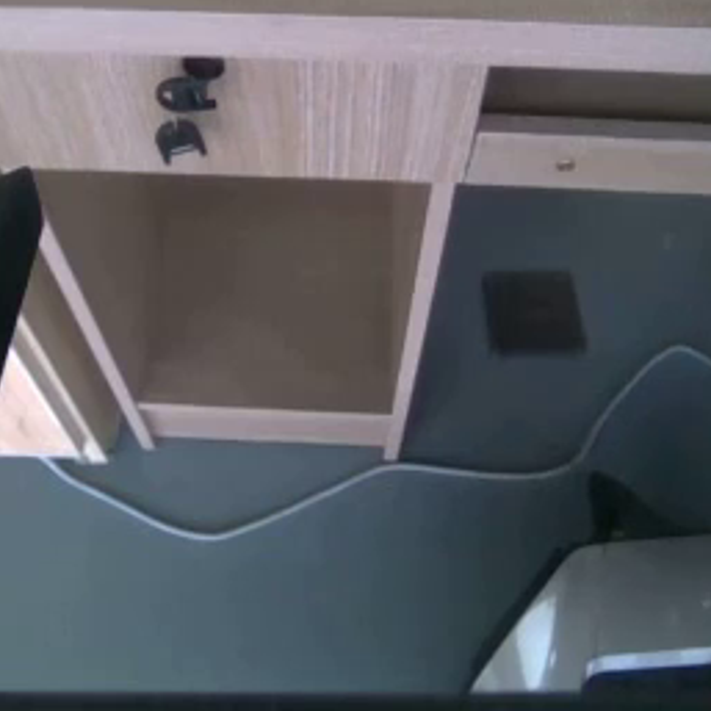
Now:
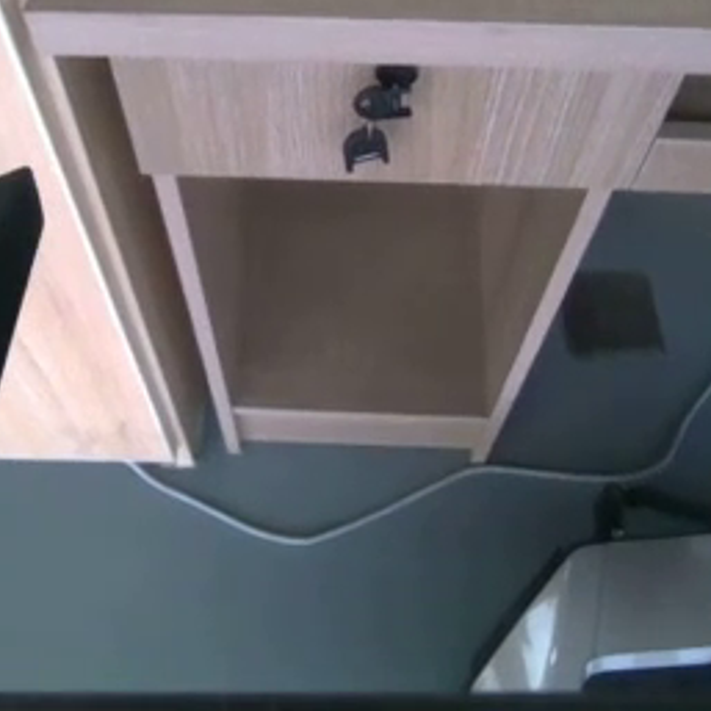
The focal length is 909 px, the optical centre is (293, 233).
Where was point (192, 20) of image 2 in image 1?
out of view
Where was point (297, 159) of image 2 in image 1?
[129, 151]
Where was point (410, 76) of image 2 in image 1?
[216, 68]
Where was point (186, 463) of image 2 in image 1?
[98, 458]
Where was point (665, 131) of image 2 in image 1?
[482, 124]
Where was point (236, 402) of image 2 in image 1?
[140, 398]
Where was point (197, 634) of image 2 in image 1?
[98, 629]
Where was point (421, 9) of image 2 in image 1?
[209, 0]
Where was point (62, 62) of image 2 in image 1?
out of view
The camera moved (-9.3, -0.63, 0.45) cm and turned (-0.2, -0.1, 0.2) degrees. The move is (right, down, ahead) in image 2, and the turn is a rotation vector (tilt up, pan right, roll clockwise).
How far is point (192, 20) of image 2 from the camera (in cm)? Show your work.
Match in image 1: out of view, so can't triangulate
Depth ~ 39.8 cm
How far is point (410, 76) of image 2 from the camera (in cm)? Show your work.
Match in image 1: (216, 68)
Lens distortion: small
With the camera's turn undone = (216, 68) rotated by (0.2, 0.1, -0.2) degrees = (217, 65)
Shift in x = 217 - 410 = -193 px
Pixels from centre = 217 - 293 = -76 px
Depth = (focal length * move right - pixels from centre * move ahead) / shift = (909 * (-9.3) - (-76) * 0.45) / (-193) = (-8453.7 - (-34.2)) / (-193) = -8419.5 / (-193) = 43.6 cm
